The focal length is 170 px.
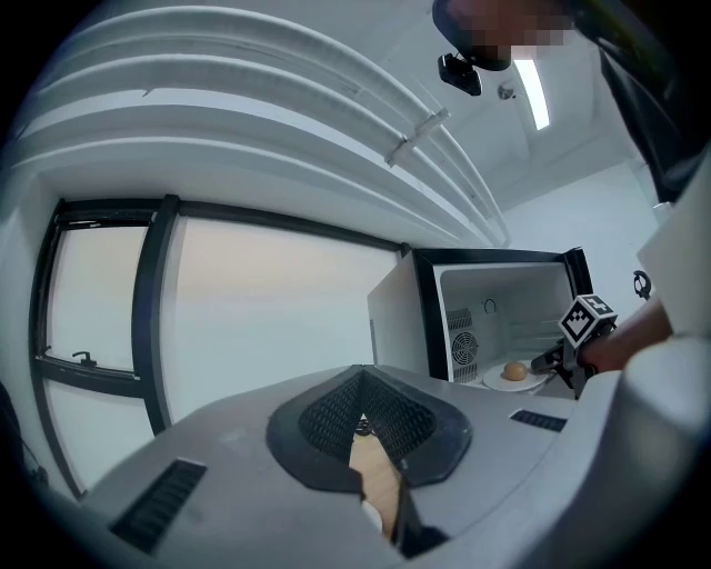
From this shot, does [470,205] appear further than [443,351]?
Yes

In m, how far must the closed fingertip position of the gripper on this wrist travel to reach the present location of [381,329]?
0.249

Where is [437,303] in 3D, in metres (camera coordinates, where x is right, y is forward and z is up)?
(0.087, 0.173, -0.022)

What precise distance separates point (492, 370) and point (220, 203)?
1.314 meters

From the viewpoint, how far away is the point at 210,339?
589mm

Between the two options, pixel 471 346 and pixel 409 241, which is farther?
pixel 409 241

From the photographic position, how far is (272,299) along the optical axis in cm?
79.7

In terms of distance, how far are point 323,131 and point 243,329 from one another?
3.339 ft

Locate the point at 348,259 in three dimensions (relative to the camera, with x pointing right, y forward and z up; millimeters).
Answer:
(-65, 1132, 166)

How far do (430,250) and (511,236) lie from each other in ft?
9.771

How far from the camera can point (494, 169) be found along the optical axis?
1974mm

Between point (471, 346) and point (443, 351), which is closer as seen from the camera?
point (443, 351)

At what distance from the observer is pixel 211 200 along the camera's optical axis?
2.124ft

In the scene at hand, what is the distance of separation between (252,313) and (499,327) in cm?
97.5

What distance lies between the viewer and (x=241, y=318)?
2.268 feet

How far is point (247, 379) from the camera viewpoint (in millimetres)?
630

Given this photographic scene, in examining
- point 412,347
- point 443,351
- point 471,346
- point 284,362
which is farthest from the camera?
point 284,362

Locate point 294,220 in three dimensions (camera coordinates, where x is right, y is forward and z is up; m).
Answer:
(-0.375, 0.931, 0.377)

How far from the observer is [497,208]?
4.171 ft

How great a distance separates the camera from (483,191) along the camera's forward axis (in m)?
1.055

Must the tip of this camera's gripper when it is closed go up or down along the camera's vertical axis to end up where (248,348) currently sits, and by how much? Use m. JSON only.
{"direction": "down", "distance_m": 0.248}

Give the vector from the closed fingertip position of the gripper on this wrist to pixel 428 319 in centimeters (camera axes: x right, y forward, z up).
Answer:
(6.7, 5.9, 1.5)

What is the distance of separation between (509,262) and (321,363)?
2.958 ft

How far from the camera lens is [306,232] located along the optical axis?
99.4cm

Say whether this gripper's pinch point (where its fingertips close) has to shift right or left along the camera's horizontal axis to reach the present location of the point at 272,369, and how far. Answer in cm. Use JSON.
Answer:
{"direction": "left", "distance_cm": 41.8}

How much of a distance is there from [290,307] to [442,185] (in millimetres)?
1266

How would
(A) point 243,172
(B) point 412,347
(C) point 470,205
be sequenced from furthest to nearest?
(C) point 470,205 > (A) point 243,172 > (B) point 412,347
